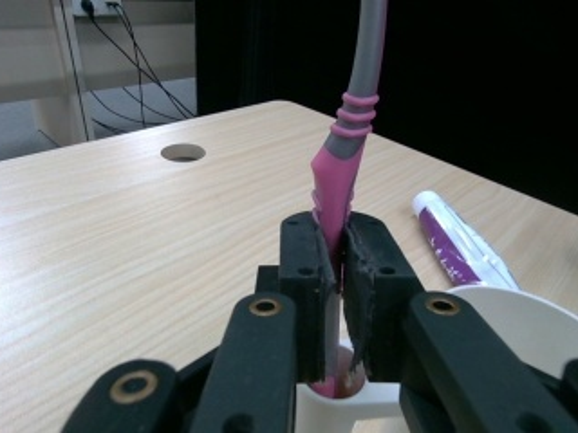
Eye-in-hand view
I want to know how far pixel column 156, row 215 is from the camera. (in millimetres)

344 millimetres

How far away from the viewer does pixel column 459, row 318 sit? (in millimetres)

65 millimetres

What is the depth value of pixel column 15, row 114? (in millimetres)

2136 millimetres

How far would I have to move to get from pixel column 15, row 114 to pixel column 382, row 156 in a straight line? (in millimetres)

2329 millimetres

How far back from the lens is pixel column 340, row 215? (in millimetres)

94 millimetres

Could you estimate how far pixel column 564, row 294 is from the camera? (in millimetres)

310 millimetres

